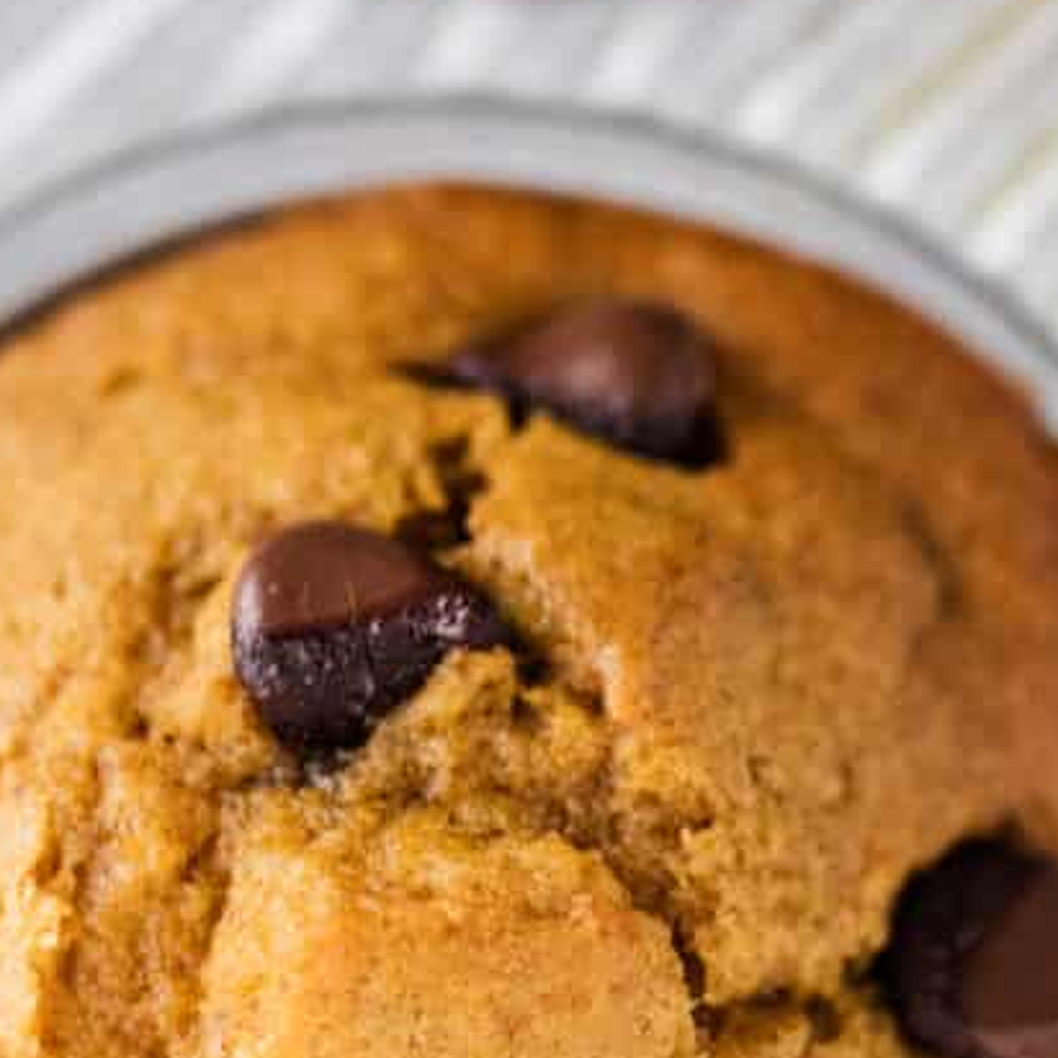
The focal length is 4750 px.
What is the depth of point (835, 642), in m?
0.194
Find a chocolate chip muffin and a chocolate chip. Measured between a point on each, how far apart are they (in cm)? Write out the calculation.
Chocolate chip muffin: at (449, 979), depth: about 18.1 cm
Chocolate chip: at (606, 377), depth: about 19.6 cm
Offset in the image plane: about 2.6 cm
Depth offset = 19.6 - 18.1 = 1.5 cm
Straight-line distance = sqrt(offset in the image plane^2 + depth offset^2) = sqrt(2.6^2 + 1.5^2) = 3.0 cm
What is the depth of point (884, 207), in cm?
22.1
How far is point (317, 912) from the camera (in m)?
0.181
